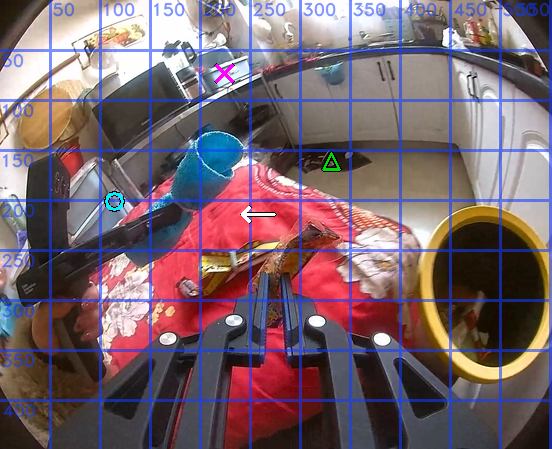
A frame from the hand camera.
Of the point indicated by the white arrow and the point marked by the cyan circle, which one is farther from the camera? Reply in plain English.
The point marked by the cyan circle is further.

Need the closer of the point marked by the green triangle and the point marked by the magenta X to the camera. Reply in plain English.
The point marked by the magenta X is nearer the lens.

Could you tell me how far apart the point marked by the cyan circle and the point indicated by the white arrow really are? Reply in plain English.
approx 76.6 centimeters

